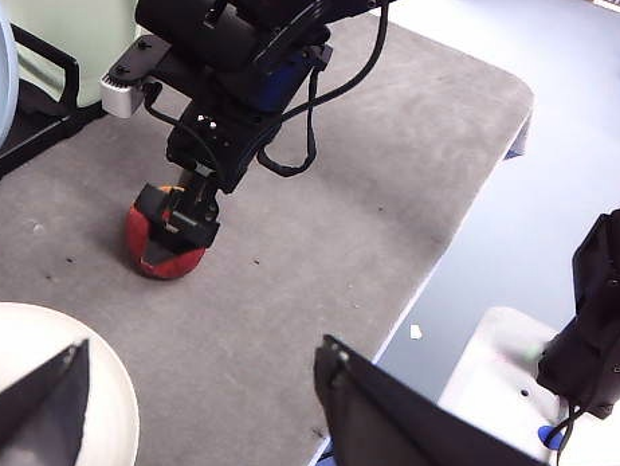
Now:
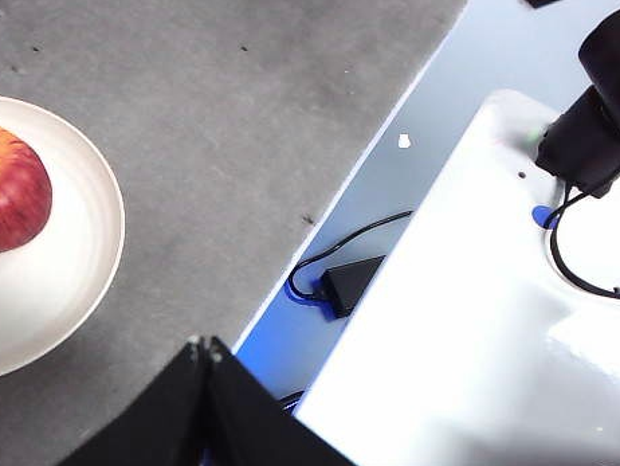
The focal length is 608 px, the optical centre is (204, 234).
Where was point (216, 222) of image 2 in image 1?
[227, 432]
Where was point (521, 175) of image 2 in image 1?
[524, 393]
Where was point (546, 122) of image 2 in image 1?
[544, 341]
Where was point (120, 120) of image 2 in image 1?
[140, 327]
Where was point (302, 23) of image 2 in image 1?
[309, 240]
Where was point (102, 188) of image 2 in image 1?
[119, 395]
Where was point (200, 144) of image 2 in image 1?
[214, 352]
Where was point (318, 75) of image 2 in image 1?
[325, 289]
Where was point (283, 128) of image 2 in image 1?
[293, 338]
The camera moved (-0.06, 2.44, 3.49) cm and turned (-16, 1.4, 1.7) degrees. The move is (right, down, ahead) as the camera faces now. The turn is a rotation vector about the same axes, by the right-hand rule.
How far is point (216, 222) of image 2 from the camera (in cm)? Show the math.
Match in image 1: (227, 432)
Lens distortion: small
Without the rotation = (227, 432) rotated by (16, -1.4, -1.7) degrees = (214, 255)
Parallax in y = 255 - 222 = 33 px
Pixels from centre = 255 - 234 = 21 px
Depth = (focal length * move down - pixels from centre * move ahead) / parallax = (608 * 2.44 - 21 * 3.49) / 33 = (1483.52 - 73.29) / 33 = 1410.23 / 33 = 42.7 cm
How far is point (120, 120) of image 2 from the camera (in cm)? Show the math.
Match in image 1: (140, 327)
Lens distortion: small
Without the rotation = (140, 327) rotated by (16, -1.4, -1.7) degrees = (125, 158)
Parallax in y = 158 - 120 = 38 px
Pixels from centre = 158 - 234 = -76 px
Depth = (focal length * move down - pixels from centre * move ahead) / parallax = (608 * 2.44 - (-76) * 3.49) / 38 = (1483.52 - (-265.24)) / 38 = 1748.76 / 38 = 46.0 cm
